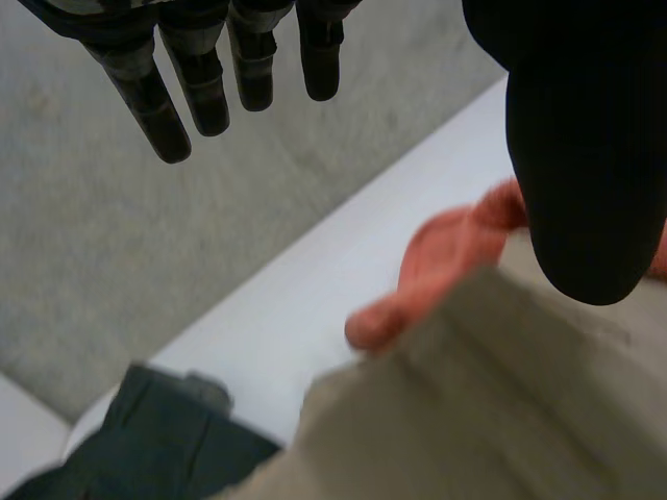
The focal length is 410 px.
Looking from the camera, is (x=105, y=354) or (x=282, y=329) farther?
(x=105, y=354)

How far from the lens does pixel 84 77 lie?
59.7 cm

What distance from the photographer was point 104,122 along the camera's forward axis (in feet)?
2.025

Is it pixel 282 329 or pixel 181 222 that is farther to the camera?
pixel 181 222

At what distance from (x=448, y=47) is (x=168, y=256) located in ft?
2.153

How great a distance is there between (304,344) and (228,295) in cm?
33.6

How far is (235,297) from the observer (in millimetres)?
711

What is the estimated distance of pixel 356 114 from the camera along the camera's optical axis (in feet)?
2.480

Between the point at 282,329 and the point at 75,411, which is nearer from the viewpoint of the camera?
the point at 282,329

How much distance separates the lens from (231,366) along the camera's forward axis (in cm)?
50.6

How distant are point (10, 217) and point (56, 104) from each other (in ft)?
0.590

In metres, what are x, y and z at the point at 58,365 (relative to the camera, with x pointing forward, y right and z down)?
(0.665, -0.452, 0.183)

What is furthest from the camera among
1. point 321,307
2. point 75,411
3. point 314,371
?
point 75,411

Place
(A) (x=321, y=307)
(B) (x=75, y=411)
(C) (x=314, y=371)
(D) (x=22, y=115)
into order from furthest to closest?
(B) (x=75, y=411)
(D) (x=22, y=115)
(A) (x=321, y=307)
(C) (x=314, y=371)

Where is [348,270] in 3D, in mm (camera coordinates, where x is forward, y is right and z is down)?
(532, 18, 22)

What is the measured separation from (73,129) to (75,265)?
20.8 cm

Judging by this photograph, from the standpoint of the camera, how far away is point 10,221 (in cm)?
60.1

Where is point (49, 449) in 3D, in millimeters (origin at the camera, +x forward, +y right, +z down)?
(598, -420, 290)

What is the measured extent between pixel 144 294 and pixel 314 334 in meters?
0.385

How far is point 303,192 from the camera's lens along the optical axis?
75.2 centimetres

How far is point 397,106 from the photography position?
0.781 m

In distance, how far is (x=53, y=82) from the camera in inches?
23.02

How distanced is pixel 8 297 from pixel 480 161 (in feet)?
2.394
